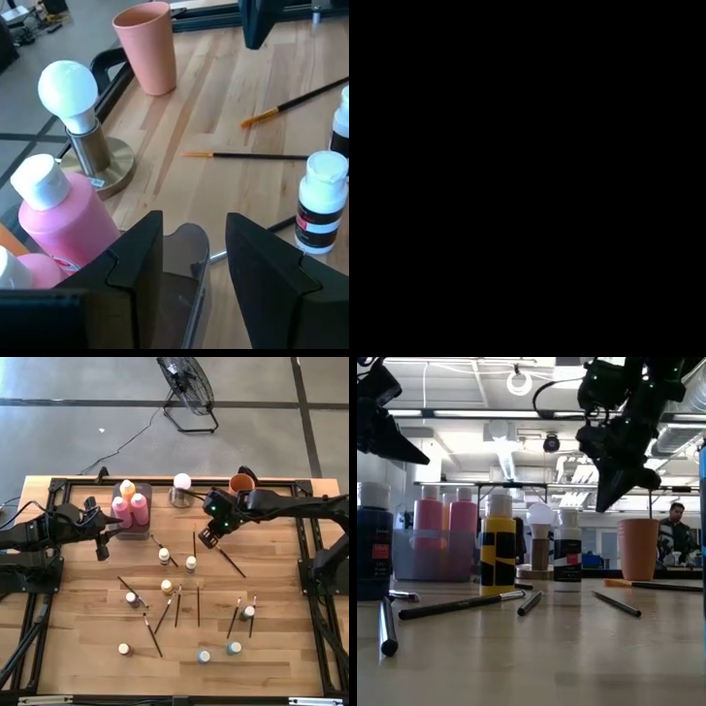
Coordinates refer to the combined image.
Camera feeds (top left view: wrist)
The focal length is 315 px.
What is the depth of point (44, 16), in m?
3.703
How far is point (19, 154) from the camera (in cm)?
204.3
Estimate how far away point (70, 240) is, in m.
0.189
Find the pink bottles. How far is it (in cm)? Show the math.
Location: (61, 207)
Edge pixels: (31, 236), (89, 182)
Size in the image = sqrt((89 - 31)^2 + (236 - 182)^2) = 79 px
Physical size: about 4.7 cm
Distance = focal length * physical size / size in the image = 315 * 4.7 / 79 = 18.7 cm
